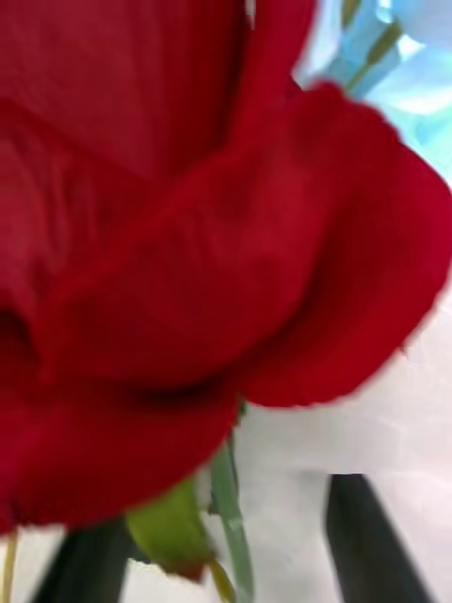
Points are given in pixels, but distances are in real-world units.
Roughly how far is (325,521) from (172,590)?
0.210 ft

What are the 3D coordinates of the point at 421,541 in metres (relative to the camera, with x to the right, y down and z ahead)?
(0.057, 0.069, 0.105)

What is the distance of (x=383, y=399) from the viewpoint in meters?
0.110

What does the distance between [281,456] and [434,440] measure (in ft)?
0.149

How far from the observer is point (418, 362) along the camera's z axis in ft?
0.354

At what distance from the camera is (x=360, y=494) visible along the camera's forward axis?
0.098 metres

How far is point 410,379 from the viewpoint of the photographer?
0.355 feet

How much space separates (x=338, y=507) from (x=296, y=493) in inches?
0.77

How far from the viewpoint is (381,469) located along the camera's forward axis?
0.109 meters

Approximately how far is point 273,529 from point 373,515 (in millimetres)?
41

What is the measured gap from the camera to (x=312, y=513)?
0.380ft

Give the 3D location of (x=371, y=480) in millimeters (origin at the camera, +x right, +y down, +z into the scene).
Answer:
(45, 53, 110)

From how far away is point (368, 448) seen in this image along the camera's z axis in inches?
4.37

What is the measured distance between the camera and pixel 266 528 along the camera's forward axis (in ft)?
0.394

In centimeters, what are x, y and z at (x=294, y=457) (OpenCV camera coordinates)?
(2.3, 5.0, 11.8)

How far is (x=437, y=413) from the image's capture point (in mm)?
105
